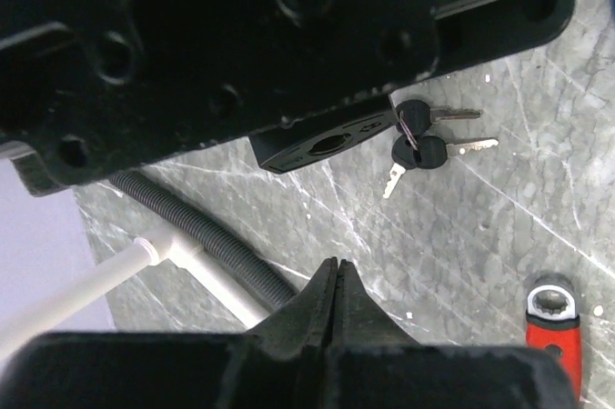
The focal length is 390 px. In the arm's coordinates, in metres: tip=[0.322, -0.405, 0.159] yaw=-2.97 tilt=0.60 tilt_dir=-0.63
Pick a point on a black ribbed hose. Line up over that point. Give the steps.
Black ribbed hose: pixel (251, 272)
Spot straight below the gripper: (436, 163)
Gap right in the image ≈ -0.170 m
Gap up in the image ≈ -0.137 m
Image right, in the arm's axes = (cos(yaw), sin(yaw)) = (cos(-2.97), sin(-2.97)) = (-0.985, -0.171)
Image up, in the arm's axes = (-sin(yaw), cos(yaw)) = (0.171, -0.985)
Move = gap right × image right + gap up × image up = -0.170 × (-0.985, -0.171) + (-0.137) × (0.171, -0.985) = (0.144, 0.164) m
Goal = tip + move = (0.322, -0.405) + (0.144, 0.164) = (0.466, -0.241) m
Length of the move = √(0.144² + 0.164²) = 0.218 m
Lined up before moving (within 0.02 m)? 0.218 ≥ 0.02, so no
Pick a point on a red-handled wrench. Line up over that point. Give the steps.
Red-handled wrench: pixel (551, 308)
Spot straight below the gripper: (436, 163)
Gap right in the image ≈ 0.090 m
Gap up in the image ≈ -0.095 m
Image right, in the arm's axes = (cos(yaw), sin(yaw)) = (cos(-2.97), sin(-2.97)) = (-0.985, -0.171)
Image up, in the arm's axes = (-sin(yaw), cos(yaw)) = (0.171, -0.985)
Move = gap right × image right + gap up × image up = 0.090 × (-0.985, -0.171) + (-0.095) × (0.171, -0.985) = (-0.105, 0.078) m
Goal = tip + move = (0.322, -0.405) + (-0.105, 0.078) = (0.217, -0.327) m
Length of the move = √((-0.105)² + 0.078²) = 0.131 m
Lined up before moving (within 0.02 m)? 0.131 ≥ 0.02, so no
